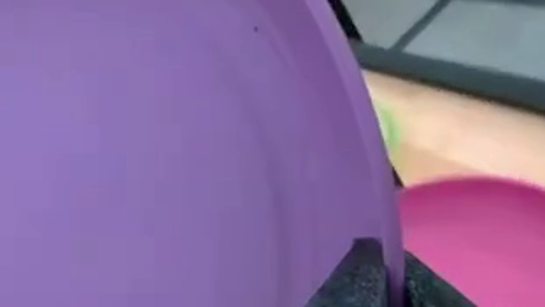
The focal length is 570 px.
[request] Estimate how far from the lens the magenta plate at x=516, y=265 is.
[reply] Measured from the camera, the magenta plate at x=516, y=265 is 28.4 centimeters away.
[request] Estimate how far from the lens the surface at x=423, y=99 is.
[reply] Measured from the camera, the surface at x=423, y=99 is 50.2 centimeters away.
[request] Estimate how far from the lens the surface at x=281, y=211 is.
[reply] Measured from the camera, the surface at x=281, y=211 is 12.4 centimeters away.
[request] Estimate how far from the lens the surface at x=9, y=135 is.
[reply] Measured from the camera, the surface at x=9, y=135 is 15.3 centimeters away.
[request] Estimate how far from the lens the surface at x=134, y=257 is.
[reply] Measured from the camera, the surface at x=134, y=257 is 14.0 centimeters away.
[request] Estimate how far from the lens the surface at x=458, y=228 is.
[reply] Measured from the camera, the surface at x=458, y=228 is 31.1 centimeters away.
